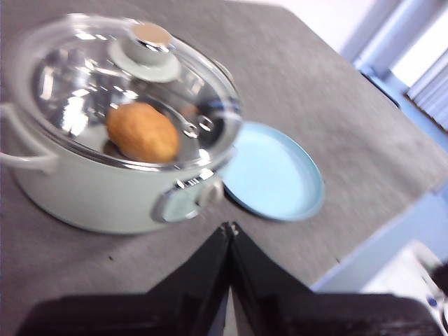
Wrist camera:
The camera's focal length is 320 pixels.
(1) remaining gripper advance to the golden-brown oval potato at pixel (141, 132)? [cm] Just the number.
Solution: 22.0
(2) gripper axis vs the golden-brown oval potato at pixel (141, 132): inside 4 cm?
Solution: no
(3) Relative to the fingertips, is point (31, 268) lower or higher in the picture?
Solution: lower
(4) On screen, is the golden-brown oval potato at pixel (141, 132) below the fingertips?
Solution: no
